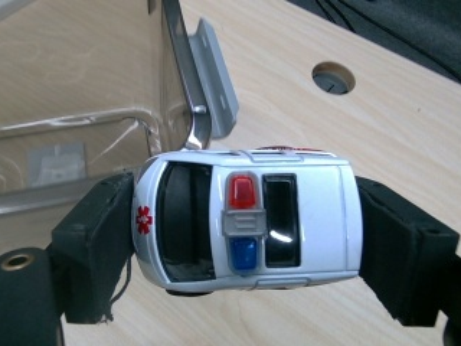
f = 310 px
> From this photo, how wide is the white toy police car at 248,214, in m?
0.034 m
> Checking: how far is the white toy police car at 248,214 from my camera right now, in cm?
7.3 cm
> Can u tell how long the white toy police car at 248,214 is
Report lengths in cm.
5.9 cm
